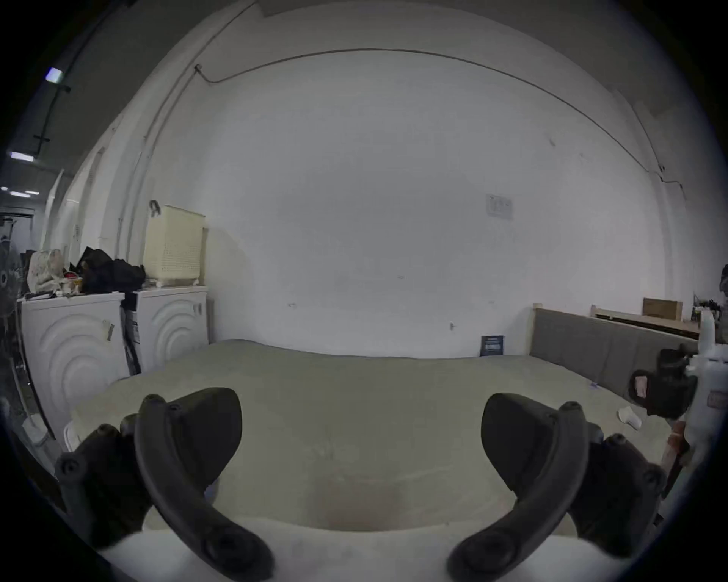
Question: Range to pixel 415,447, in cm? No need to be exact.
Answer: 45

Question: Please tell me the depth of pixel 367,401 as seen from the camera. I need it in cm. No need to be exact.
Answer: 70

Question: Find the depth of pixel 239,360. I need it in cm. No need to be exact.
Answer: 92

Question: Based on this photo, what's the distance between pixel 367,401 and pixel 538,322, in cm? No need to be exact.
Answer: 118

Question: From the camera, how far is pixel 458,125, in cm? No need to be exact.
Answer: 118

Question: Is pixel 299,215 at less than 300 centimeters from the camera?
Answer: Yes

